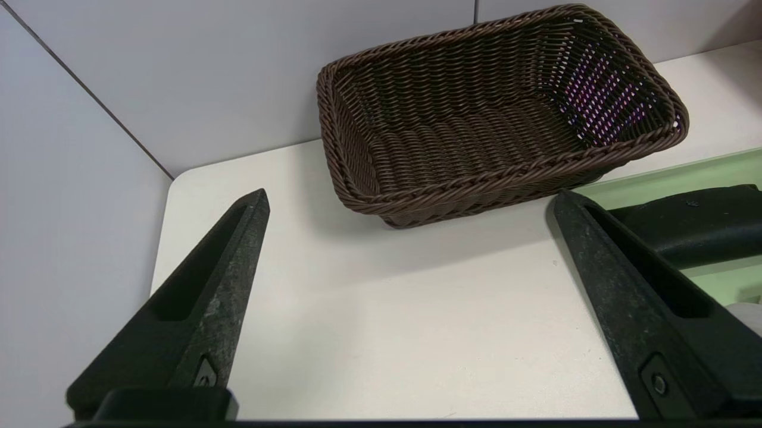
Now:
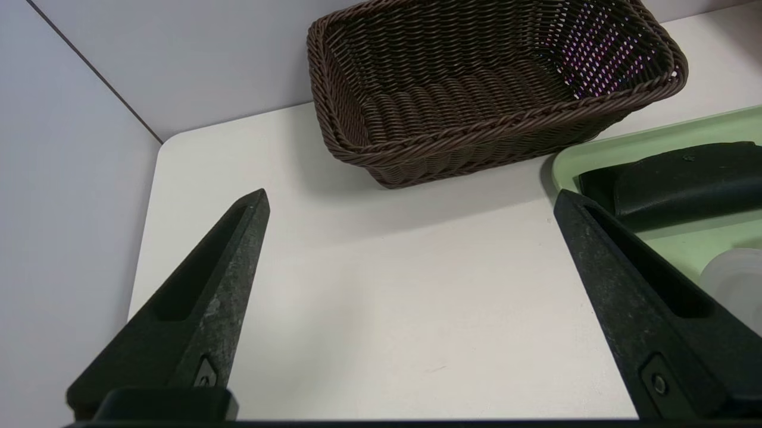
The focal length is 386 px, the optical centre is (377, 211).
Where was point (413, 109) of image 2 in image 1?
[419, 148]
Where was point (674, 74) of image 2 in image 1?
[675, 124]
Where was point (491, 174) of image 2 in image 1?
[497, 215]
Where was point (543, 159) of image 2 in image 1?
[548, 200]
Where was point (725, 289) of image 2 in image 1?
hidden
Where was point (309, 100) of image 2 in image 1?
[318, 137]
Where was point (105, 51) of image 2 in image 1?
[121, 96]
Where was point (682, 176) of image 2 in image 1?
[686, 222]
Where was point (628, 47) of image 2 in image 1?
[630, 94]
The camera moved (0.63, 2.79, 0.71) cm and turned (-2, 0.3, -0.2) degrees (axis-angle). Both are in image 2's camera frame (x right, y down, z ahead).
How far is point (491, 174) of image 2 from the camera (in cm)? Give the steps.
Match in image 1: (497, 215)
Lens distortion: small
Corrected for the turn = (497, 215) rotated by (2, -0.3, 0.2) degrees = (495, 202)
Shift in y = 202 - 174 = 28 px
Pixels from centre = 202 - 211 = -9 px
Depth = (focal length * move down - pixels from centre * move ahead) / shift = (386 * 2.79 - (-9) * 0.71) / 28 = (1076.94 - (-6.39)) / 28 = 1083.33 / 28 = 38.7 cm
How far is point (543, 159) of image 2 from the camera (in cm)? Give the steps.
Match in image 1: (548, 200)
Lens distortion: small
Corrected for the turn = (548, 200) rotated by (2, -0.3, 0.2) degrees = (546, 187)
Shift in y = 187 - 159 = 28 px
Pixels from centre = 187 - 211 = -24 px
Depth = (focal length * move down - pixels from centre * move ahead) / shift = (386 * 2.79 - (-24) * 0.71) / 28 = (1076.94 - (-17.04)) / 28 = 1093.98 / 28 = 39.1 cm
